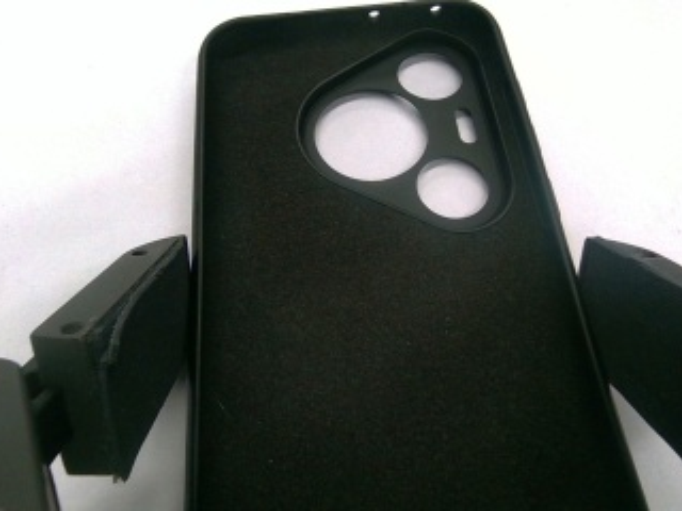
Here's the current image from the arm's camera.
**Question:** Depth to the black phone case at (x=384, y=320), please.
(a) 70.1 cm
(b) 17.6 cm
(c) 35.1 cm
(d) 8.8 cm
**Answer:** (d)

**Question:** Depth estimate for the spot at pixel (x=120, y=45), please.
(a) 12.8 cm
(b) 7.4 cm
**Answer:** (a)

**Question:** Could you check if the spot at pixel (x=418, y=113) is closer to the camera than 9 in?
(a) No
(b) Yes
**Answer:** (b)

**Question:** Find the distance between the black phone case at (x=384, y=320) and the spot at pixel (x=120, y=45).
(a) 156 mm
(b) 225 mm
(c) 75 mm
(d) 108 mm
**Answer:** (d)

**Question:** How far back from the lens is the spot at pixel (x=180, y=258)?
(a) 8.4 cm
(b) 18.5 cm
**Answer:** (a)

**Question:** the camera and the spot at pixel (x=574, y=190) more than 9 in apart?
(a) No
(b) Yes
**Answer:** (a)

